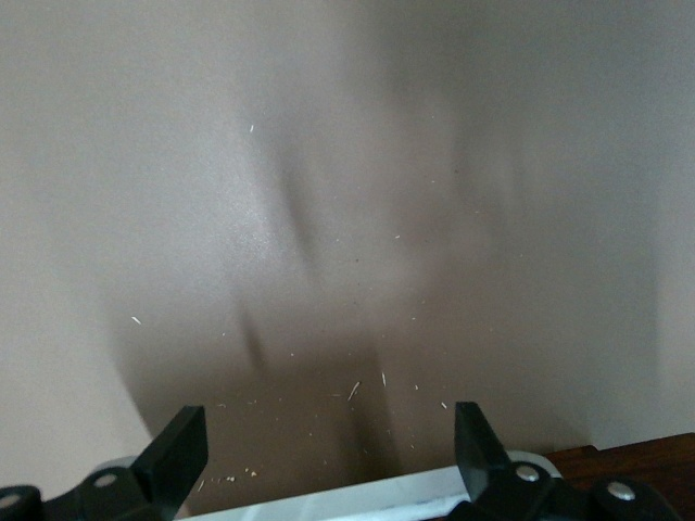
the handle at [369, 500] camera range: 22.8 centimetres
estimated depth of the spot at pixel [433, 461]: 31.0 centimetres
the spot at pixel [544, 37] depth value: 22.1 centimetres
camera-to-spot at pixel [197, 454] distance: 14.7 centimetres
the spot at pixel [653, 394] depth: 29.3 centimetres
